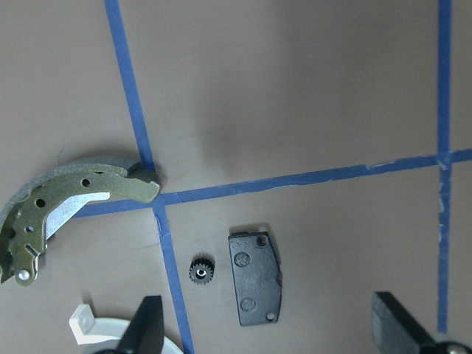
Q: What's the distance from my viewpoint to the small black toothed bearing gear? In m, please.
A: 0.292
Q: If you want to line up with the small black toothed bearing gear, is it a left or a right move?
A: left
